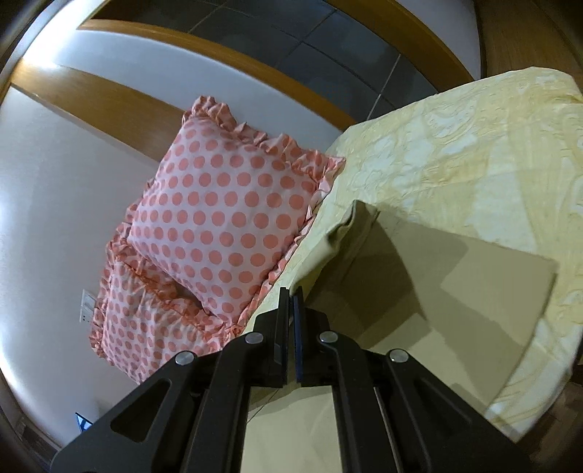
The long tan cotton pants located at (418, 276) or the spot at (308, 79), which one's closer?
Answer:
long tan cotton pants located at (418, 276)
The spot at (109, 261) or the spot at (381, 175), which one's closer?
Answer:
spot at (381, 175)
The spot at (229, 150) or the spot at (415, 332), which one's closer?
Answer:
spot at (415, 332)
